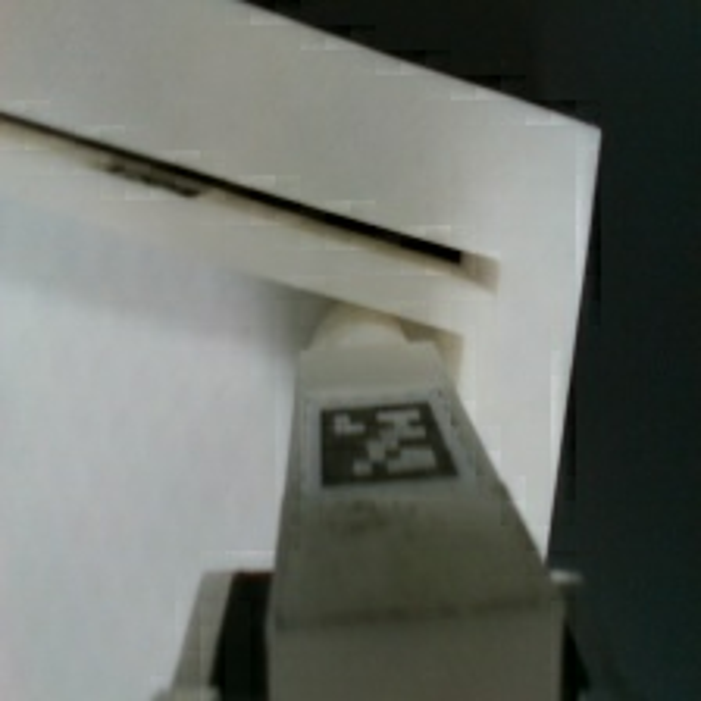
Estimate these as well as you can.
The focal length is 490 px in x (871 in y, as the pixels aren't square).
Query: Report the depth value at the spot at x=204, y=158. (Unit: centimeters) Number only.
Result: 10.1
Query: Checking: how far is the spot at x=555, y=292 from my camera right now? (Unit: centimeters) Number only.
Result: 11.0
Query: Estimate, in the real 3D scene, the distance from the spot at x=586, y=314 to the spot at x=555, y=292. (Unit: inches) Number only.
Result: 1.5
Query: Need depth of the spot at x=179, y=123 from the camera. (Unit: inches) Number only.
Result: 3.9
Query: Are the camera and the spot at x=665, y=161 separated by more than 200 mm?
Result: No
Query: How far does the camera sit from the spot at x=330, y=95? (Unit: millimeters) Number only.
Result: 102
